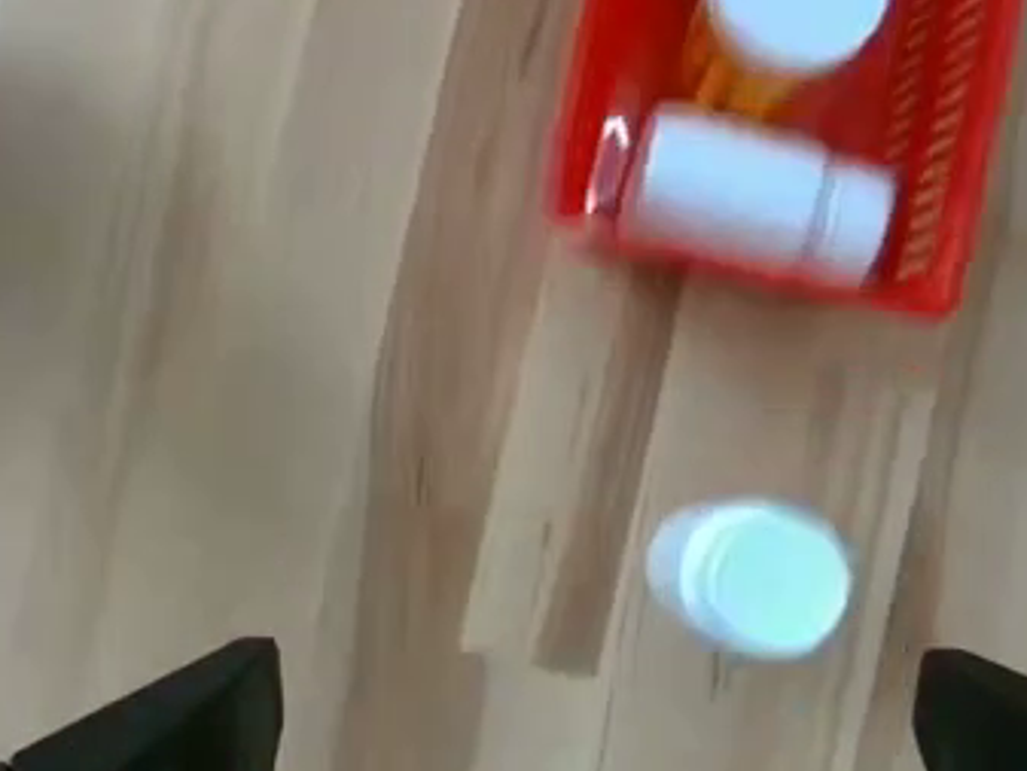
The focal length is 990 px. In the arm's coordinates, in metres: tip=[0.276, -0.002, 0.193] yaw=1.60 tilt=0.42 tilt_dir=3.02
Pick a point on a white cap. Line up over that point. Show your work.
White cap: pixel (766, 19)
Spot straight below the gripper: (519, 631)
Error right in the picture ≈ 0.058 m
Error up in the picture ≈ 0.153 m
Picture right, in the arm's axes = (cos(yaw), sin(yaw)) = (cos(1.60), sin(1.60)) = (-0.029, 1.000)
Picture up, in the arm's axes = (-sin(yaw), cos(yaw)) = (-1.000, -0.029)
Move = error right × picture right + error up × picture up = 0.058 × (-0.029, 1.000) + 0.153 × (-1.000, -0.029) = (-0.155, 0.054) m
Target = tip + move = (0.276, -0.002) + (-0.155, 0.054) = (0.121, 0.052) m
Length of the move = √((-0.155)² + 0.054²) = 0.164 m
Lined up to begin with (within 0.02 m)? 0.164 ≥ 0.02, so no
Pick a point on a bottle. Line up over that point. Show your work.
Bottle: pixel (745, 553)
Spot straight below the gripper: (519, 631)
Error right in the picture ≈ 0.052 m
Error up in the picture ≈ 0.022 m
Picture right, in the arm's axes = (cos(yaw), sin(yaw)) = (cos(1.60), sin(1.60)) = (-0.029, 1.000)
Picture up, in the arm's axes = (-sin(yaw), cos(yaw)) = (-1.000, -0.029)
Move = error right × picture right + error up × picture up = 0.052 × (-0.029, 1.000) + 0.022 × (-1.000, -0.029) = (-0.024, 0.051) m
Target = tip + move = (0.276, -0.002) + (-0.024, 0.051) = (0.252, 0.049) m
Length of the move = √((-0.024)² + 0.051²) = 0.056 m
Lined up to begin with (within 0.02 m)? 0.056 ≥ 0.02, so no
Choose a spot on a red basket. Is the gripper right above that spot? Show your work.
Red basket: pixel (906, 108)
Spot straight below the gripper: (519, 631)
Error right in the picture ≈ 0.117 m
Error up in the picture ≈ 0.159 m
Picture right, in the arm's axes = (cos(yaw), sin(yaw)) = (cos(1.60), sin(1.60)) = (-0.029, 1.000)
Picture up, in the arm's axes = (-sin(yaw), cos(yaw)) = (-1.000, -0.029)
Move = error right × picture right + error up × picture up = 0.117 × (-0.029, 1.000) + 0.159 × (-1.000, -0.029) = (-0.162, 0.112) m
Target = tip + move = (0.276, -0.002) + (-0.162, 0.112) = (0.114, 0.110) m
Length of the move = √((-0.162)² + 0.112²) = 0.197 m
Lined up (within 0.02 m)? 0.197 ≥ 0.02, so no
